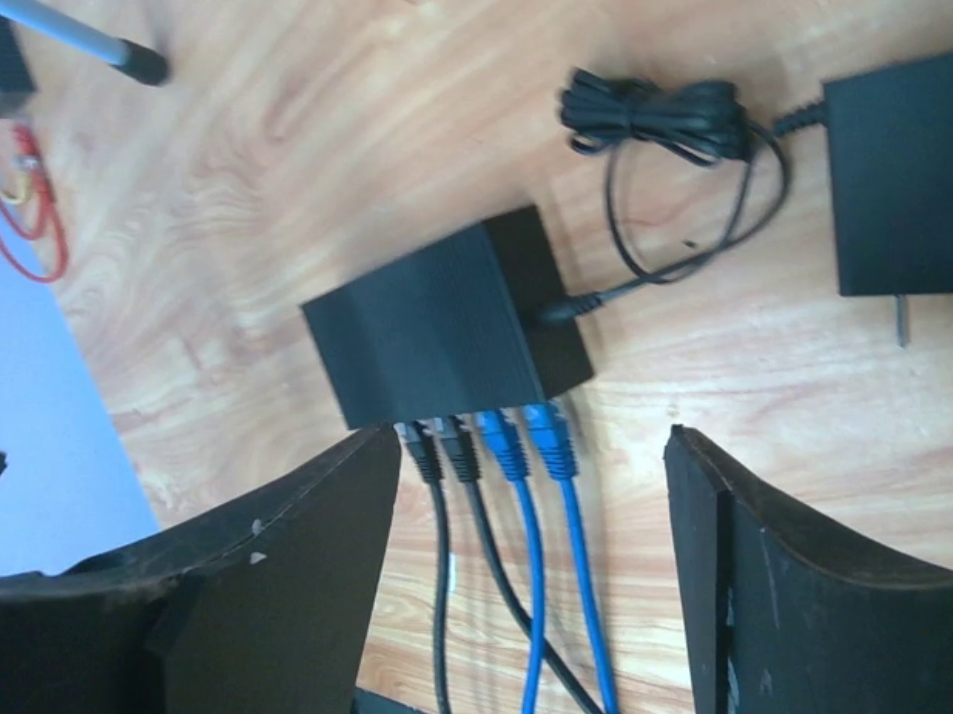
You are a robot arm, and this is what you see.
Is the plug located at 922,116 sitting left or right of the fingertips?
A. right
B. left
A. right
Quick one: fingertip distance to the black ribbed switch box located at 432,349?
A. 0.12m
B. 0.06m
A. 0.12m
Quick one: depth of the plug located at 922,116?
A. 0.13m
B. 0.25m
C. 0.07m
A. 0.13m
